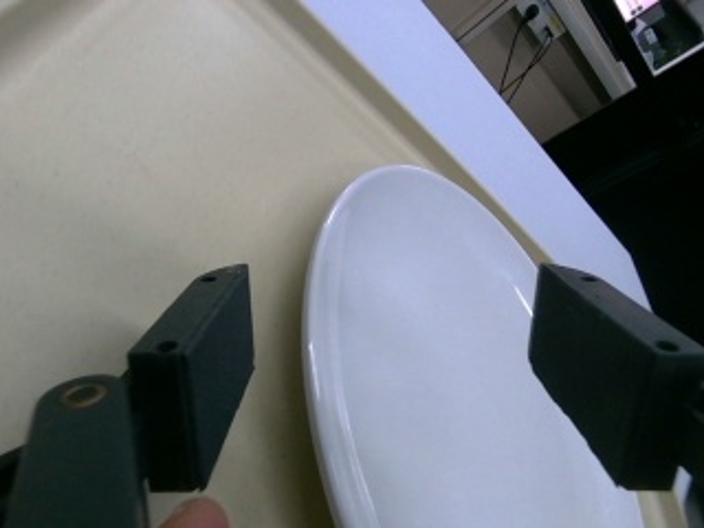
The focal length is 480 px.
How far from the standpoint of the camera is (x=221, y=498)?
105 mm

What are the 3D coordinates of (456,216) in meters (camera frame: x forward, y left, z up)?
(0.232, -0.051, 0.023)

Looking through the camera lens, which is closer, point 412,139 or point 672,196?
point 412,139

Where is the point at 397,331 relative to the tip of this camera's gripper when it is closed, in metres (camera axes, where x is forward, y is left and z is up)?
(0.068, -0.007, -0.018)

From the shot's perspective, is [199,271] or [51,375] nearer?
[51,375]

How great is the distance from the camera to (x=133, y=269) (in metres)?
0.115

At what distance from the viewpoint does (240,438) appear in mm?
117

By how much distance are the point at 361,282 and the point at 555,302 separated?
0.299ft

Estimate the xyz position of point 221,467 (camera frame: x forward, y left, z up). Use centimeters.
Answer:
(11.0, 3.0, -4.7)

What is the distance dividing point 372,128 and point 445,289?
3.41 inches

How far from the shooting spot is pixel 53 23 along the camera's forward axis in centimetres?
12.5

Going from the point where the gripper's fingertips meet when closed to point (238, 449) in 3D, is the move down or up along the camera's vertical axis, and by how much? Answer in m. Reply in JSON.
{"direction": "down", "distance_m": 0.037}

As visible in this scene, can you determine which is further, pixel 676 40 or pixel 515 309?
pixel 676 40

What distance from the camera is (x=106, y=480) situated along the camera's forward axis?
0.047 meters

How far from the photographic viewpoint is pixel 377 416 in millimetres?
153

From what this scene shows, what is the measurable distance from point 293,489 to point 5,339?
74 mm

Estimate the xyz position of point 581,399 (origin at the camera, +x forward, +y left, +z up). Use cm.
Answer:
(8.3, -4.1, -2.4)

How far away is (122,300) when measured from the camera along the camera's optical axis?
109mm

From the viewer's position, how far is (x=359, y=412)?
5.82 inches

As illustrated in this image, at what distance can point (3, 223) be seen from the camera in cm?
9.8

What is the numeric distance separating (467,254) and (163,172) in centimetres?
15.2

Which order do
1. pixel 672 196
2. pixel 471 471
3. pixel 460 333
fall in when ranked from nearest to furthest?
1. pixel 471 471
2. pixel 460 333
3. pixel 672 196

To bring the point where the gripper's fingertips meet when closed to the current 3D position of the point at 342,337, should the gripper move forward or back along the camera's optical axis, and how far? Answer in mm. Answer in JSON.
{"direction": "forward", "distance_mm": 43}

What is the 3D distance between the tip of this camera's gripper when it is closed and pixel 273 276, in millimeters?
49

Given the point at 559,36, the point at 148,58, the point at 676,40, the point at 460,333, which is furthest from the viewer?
the point at 676,40

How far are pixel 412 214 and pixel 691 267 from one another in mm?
1164

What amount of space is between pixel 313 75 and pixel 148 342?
179mm
